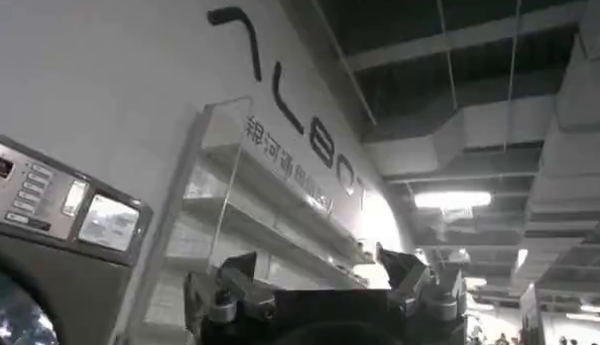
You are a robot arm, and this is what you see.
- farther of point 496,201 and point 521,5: Point 496,201
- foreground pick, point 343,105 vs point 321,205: Point 321,205
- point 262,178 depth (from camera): 2.2 m
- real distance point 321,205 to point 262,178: 1.5 m
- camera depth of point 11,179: 0.5 m
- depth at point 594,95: 3.5 m
